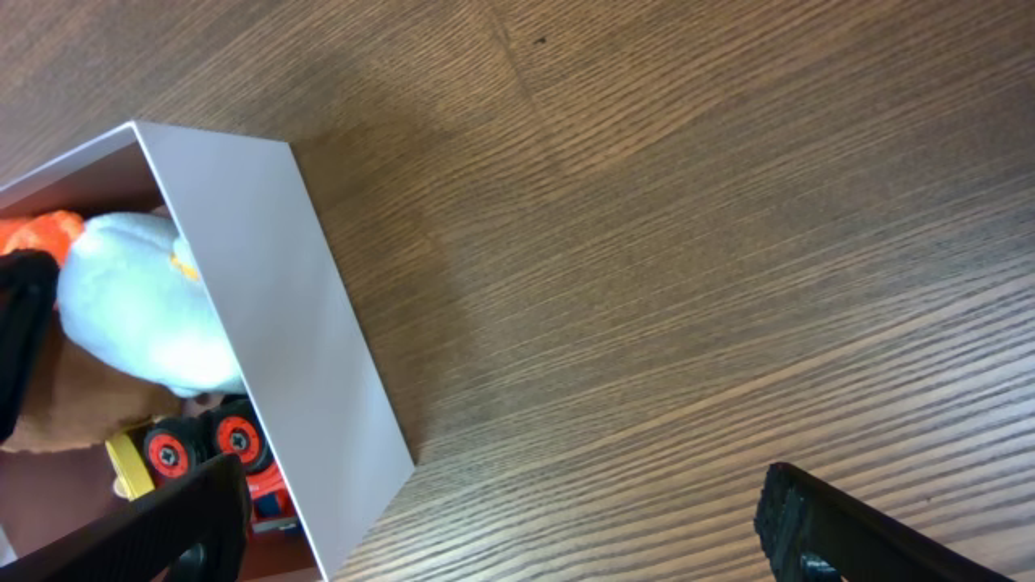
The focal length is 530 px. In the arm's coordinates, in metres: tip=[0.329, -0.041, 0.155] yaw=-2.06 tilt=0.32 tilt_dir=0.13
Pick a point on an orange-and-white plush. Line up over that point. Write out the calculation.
Orange-and-white plush: pixel (135, 307)
Spot straight below the gripper: (579, 303)
Error right in the image ≈ -0.190 m
Error up in the image ≈ 0.002 m
Image right, in the arm's axes = (cos(yaw), sin(yaw)) = (cos(-2.06), sin(-2.06)) = (-0.470, -0.883)
Image up, in the arm's axes = (-sin(yaw), cos(yaw)) = (0.883, -0.470)
Move = error right · image right + error up · image up = -0.190 · (-0.470, -0.883) + 0.002 · (0.883, -0.470) = (0.091, 0.167) m
Goal = tip + move = (0.329, -0.041) + (0.091, 0.167) = (0.420, 0.126) m
Length of the move = √(0.091² + 0.167²) = 0.190 m
Lined up already (within 0.02 m)? 0.190 ≥ 0.02, so no
